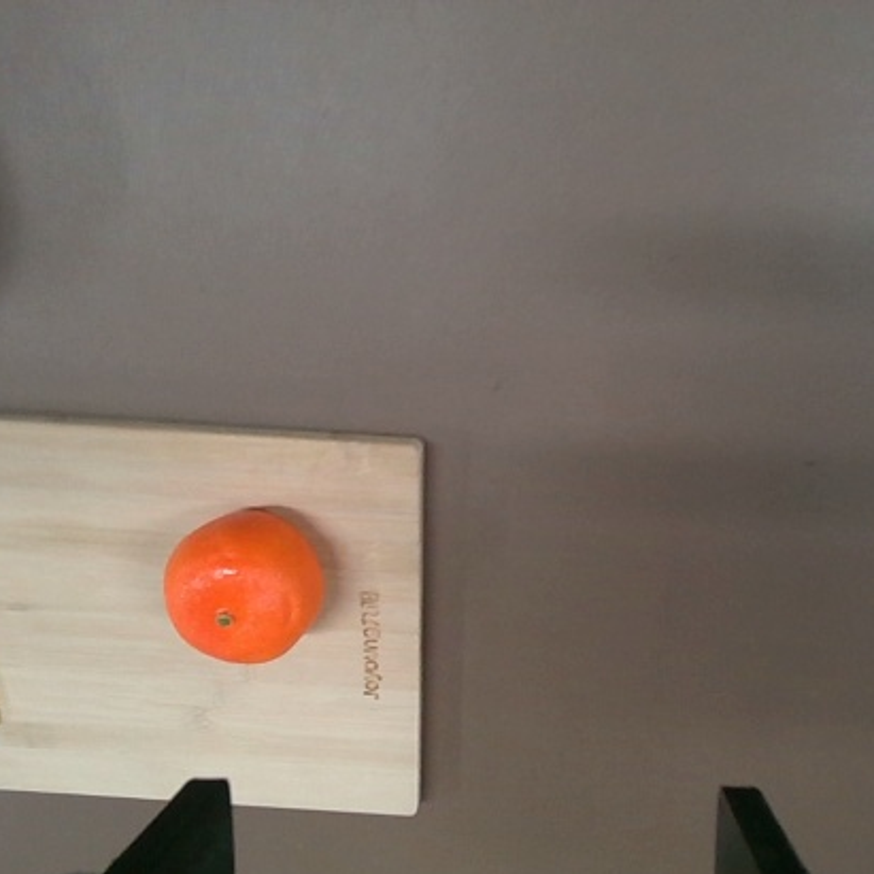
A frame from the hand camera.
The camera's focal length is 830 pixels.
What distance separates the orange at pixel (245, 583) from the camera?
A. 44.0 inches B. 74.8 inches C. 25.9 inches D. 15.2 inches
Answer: D.
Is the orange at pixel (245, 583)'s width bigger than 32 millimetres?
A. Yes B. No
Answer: A.
